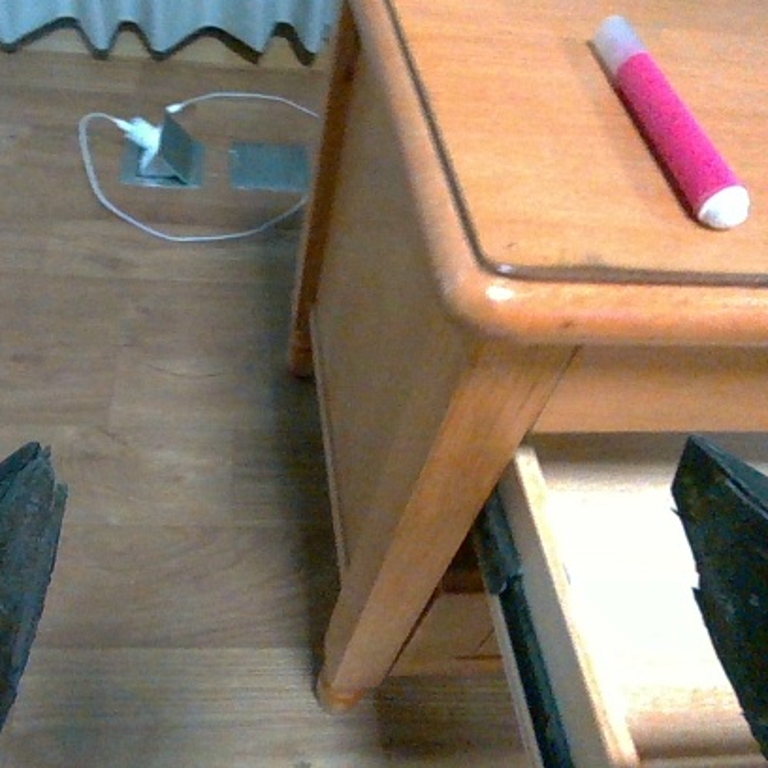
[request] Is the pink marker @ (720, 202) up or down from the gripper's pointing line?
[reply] Down.
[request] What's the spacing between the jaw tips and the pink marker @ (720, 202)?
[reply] 21.5 centimetres.
